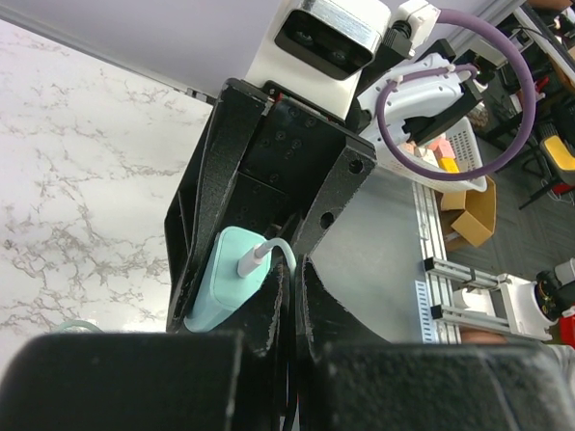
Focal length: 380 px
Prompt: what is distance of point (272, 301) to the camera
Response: 0.097 m

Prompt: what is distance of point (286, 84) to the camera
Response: 0.198 m

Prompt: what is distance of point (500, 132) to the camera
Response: 3.273 m

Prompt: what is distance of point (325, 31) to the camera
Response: 0.163 m

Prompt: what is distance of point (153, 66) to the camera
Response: 0.728 m

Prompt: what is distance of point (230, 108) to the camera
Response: 0.178 m

